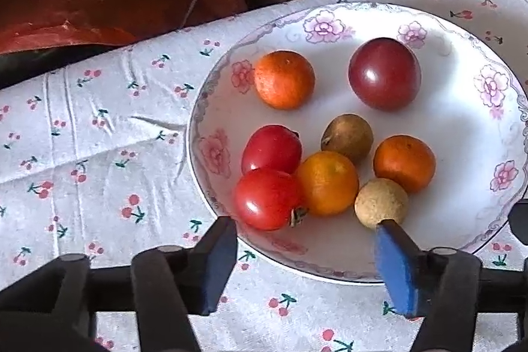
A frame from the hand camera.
Gust hitting the white floral bowl @ (469, 112) on its outward-facing side: would it move right or left in the photo? -> Left.
Does hugging the left side of the frame give more or less clearance from the cherry-print cloth @ (72, 158) than hugging the right side? -> Less.
